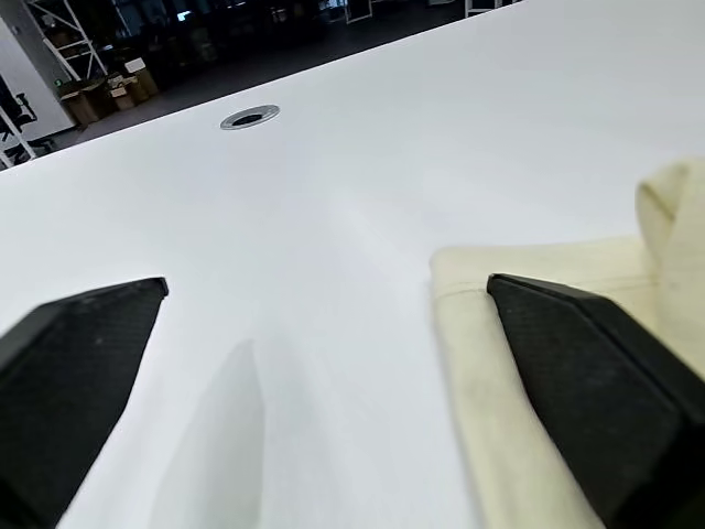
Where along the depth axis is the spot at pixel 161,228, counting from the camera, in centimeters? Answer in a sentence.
The distance from the camera to the spot at pixel 161,228 is 21.4 centimeters.
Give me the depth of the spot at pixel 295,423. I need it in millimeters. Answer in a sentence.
The spot at pixel 295,423 is at a depth of 102 millimeters.
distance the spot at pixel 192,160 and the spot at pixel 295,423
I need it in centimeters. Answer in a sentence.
As the crow flies, the spot at pixel 192,160 to the spot at pixel 295,423 is 26.8 centimeters.
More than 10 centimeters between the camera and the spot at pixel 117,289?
No
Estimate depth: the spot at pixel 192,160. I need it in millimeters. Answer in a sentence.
The distance from the camera to the spot at pixel 192,160 is 291 millimeters.
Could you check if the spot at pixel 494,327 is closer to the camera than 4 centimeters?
No
